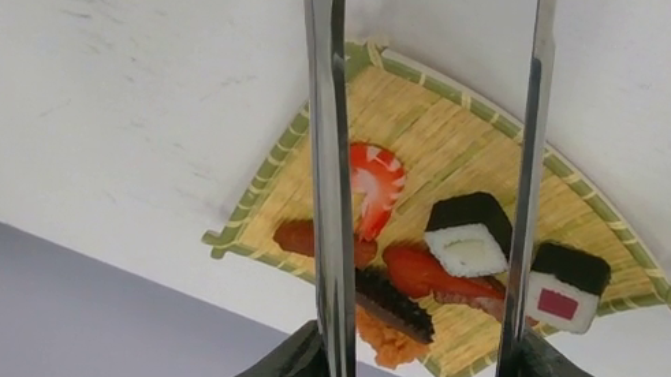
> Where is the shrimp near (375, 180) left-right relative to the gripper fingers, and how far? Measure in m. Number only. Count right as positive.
-0.027
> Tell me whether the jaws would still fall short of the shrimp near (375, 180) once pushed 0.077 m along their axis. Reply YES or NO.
YES.
